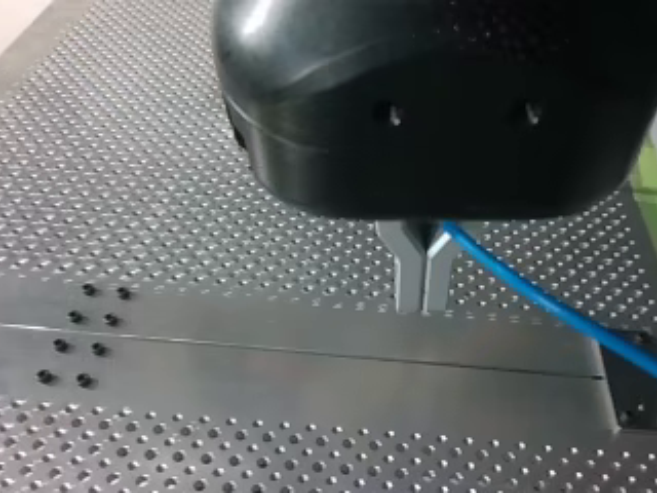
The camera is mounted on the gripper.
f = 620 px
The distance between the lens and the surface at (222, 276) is 23 inches.
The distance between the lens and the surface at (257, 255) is 24 inches.
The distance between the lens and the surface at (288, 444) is 18 inches.
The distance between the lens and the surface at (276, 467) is 18 inches.
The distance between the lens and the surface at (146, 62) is 33 inches.
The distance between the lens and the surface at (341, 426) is 19 inches.
